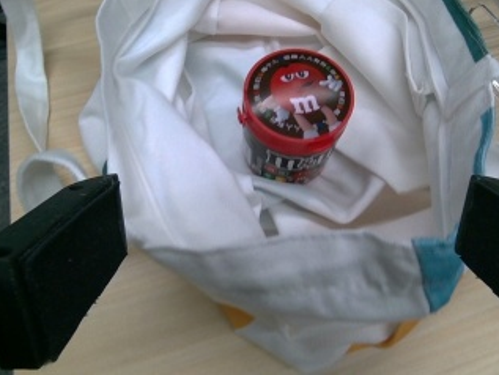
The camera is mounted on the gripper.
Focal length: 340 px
In a top-bottom mirrored copy of this photo, which side shows the cloth bag seen at (325, 260), left or right?
A: left
B: right
-> B
Which image half, left or right, should the arm drop a lid in so it shares a side with the part of the cloth bag seen at (325, 260)?
A: left
B: right
-> B
